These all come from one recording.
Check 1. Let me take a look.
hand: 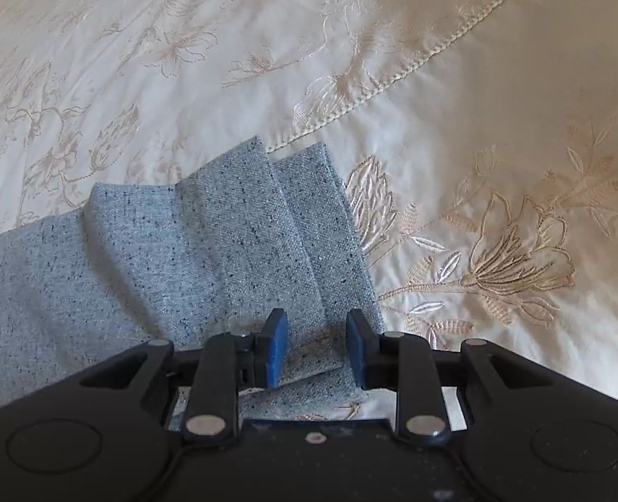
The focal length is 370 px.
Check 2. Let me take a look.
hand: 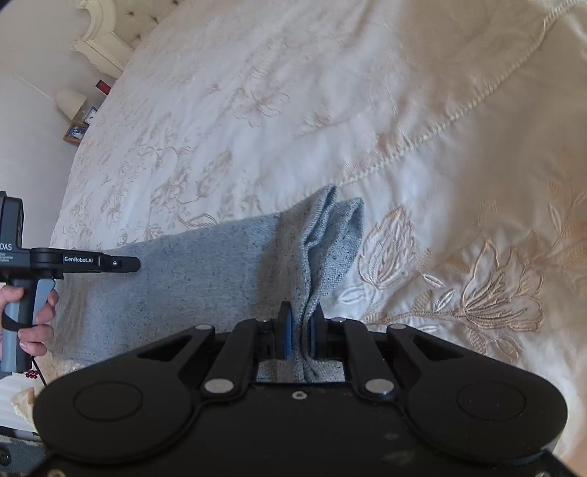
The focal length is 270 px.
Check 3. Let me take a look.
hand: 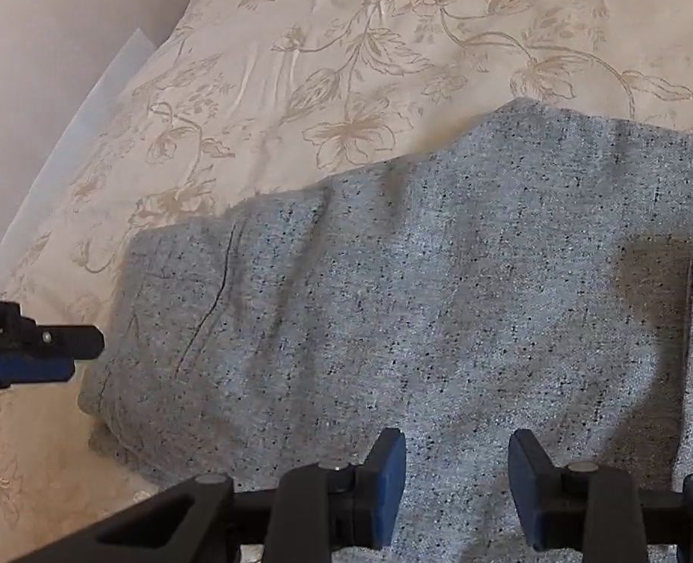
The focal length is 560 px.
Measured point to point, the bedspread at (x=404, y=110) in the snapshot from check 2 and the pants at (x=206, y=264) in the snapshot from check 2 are 8.4 inches apart.
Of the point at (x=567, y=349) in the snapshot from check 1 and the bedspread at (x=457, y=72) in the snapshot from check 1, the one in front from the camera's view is the point at (x=567, y=349) in the snapshot from check 1.
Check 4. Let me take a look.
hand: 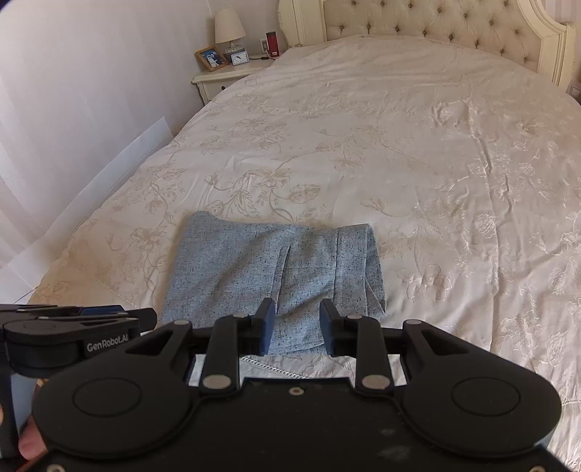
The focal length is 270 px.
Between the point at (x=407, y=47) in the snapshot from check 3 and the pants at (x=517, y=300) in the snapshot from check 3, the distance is 9.5 inches.
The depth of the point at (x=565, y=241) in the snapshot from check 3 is 10.0 inches.
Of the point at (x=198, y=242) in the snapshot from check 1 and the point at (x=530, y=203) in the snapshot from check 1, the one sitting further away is the point at (x=198, y=242) in the snapshot from check 1.
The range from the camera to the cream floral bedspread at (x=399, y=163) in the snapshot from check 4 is 20.9 inches.
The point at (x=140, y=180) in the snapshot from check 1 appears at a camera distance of 9.8 inches.
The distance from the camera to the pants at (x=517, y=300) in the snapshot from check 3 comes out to 10.0 inches.
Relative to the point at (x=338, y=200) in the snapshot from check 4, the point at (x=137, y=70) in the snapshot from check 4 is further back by 24.0 inches.
